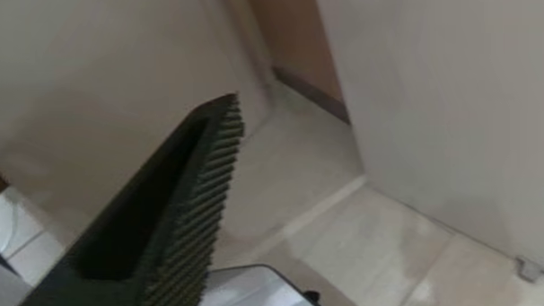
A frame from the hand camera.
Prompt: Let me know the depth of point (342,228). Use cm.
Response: 100.5 centimeters

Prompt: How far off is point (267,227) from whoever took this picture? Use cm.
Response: 106.1 centimeters

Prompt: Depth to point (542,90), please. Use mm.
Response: 550 millimeters

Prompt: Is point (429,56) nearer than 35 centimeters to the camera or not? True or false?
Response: False

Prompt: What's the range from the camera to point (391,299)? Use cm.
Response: 91.9 centimeters

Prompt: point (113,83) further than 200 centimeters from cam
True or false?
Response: False

